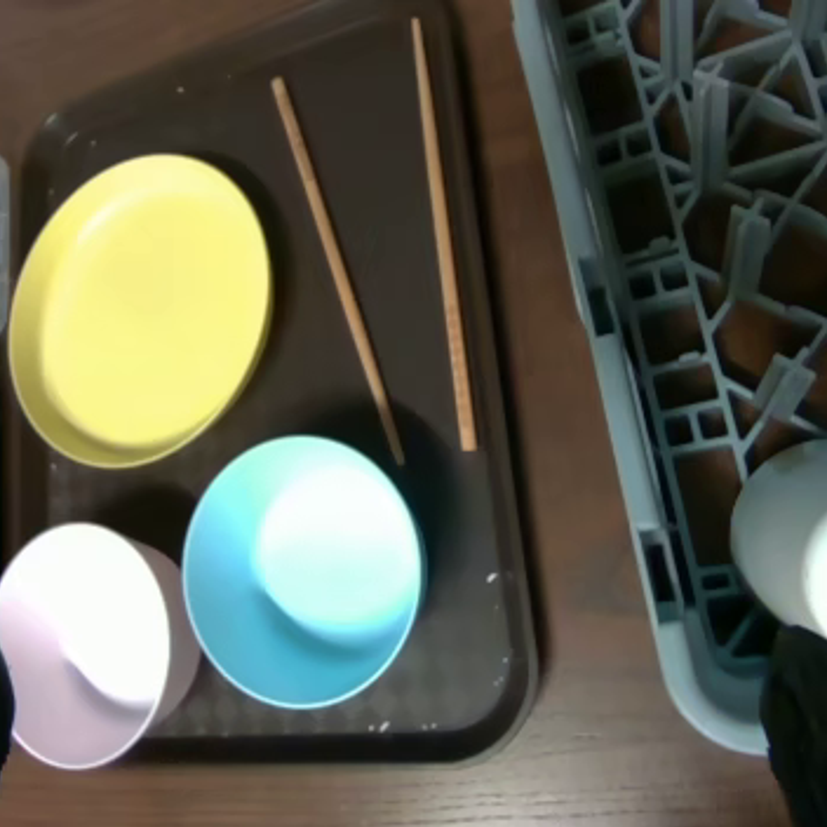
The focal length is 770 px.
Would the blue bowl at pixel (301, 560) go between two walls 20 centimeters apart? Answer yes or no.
yes
